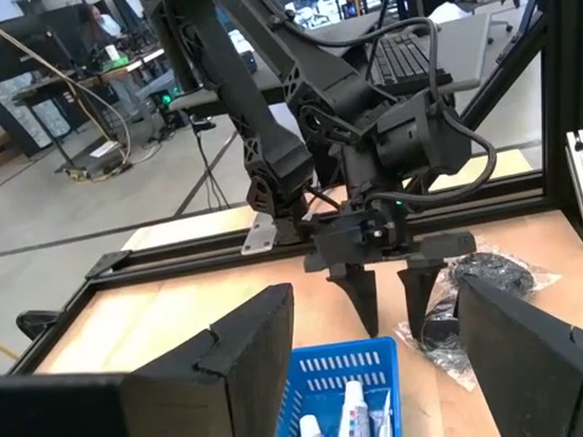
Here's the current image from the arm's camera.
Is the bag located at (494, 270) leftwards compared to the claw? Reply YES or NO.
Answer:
NO.
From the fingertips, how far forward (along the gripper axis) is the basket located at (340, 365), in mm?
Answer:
197mm.
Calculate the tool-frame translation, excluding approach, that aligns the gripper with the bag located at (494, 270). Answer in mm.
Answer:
Right: 162mm, down: 141mm.
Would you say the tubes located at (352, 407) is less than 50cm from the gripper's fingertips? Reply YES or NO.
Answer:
YES.
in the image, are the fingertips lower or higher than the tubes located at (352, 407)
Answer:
Higher.
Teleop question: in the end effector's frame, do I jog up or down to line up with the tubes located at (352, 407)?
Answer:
Down.
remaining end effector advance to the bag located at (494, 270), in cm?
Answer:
29.2cm.
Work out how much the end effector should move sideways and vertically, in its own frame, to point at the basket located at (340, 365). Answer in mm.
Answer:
Left: 8mm, down: 190mm.
